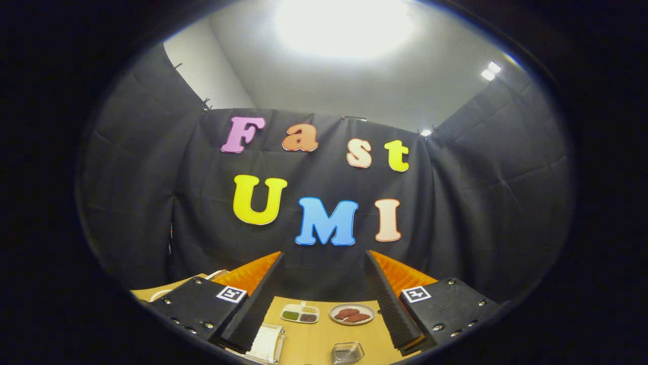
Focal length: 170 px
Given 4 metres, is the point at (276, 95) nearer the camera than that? yes
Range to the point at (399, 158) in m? 1.2
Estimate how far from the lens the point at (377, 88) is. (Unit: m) 1.9
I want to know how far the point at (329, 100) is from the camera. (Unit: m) 2.3
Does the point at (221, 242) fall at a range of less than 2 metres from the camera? yes
